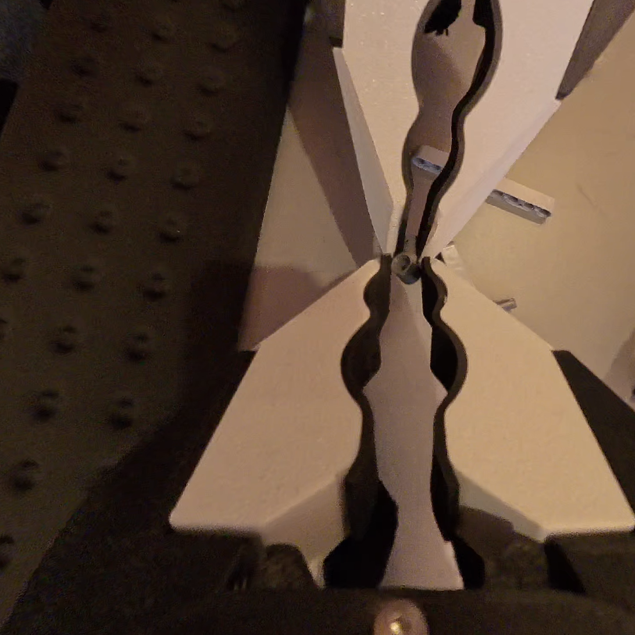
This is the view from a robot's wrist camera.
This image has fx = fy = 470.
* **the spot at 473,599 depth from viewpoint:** 5.0 centimeters.
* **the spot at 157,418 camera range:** 17.1 centimeters.
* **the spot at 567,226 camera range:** 20.8 centimeters.
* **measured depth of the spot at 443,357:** 10.1 centimeters.
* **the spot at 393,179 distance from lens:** 13.2 centimeters.
